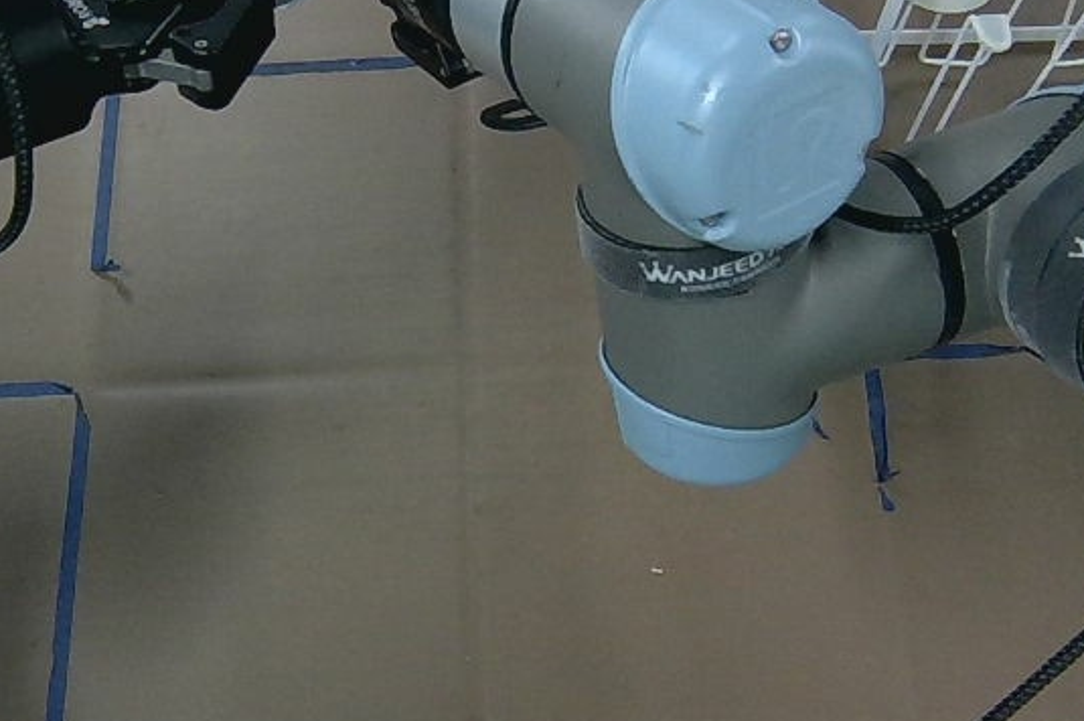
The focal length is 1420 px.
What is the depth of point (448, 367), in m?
0.890
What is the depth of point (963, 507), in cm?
83.2
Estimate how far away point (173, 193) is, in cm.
94.9
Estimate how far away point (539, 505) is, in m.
0.842
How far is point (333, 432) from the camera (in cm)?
87.2
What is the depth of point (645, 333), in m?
0.481
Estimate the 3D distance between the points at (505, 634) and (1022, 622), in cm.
29.5
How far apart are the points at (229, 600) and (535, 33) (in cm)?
47.2
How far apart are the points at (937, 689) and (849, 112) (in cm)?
47.7
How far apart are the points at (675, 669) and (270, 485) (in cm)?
26.4
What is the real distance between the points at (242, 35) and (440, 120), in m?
0.414
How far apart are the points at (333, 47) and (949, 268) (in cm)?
59.8
